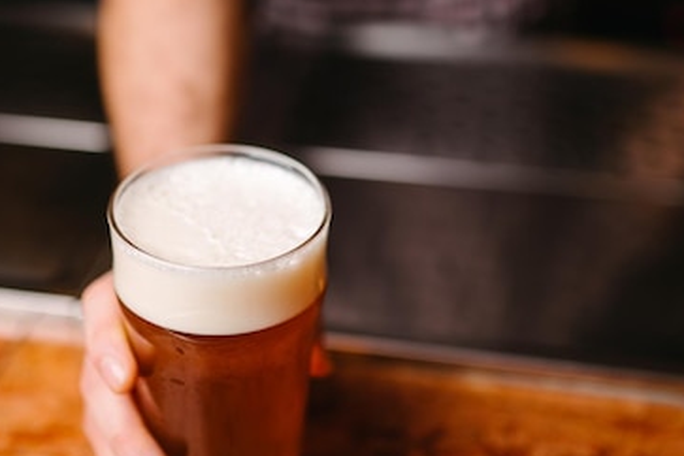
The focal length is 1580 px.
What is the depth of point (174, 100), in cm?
81.7
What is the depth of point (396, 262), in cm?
97.7
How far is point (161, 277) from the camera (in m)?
0.58
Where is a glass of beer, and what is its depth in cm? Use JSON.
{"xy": [225, 323], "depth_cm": 58.1}
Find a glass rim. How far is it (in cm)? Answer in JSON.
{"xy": [213, 153], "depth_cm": 65.7}
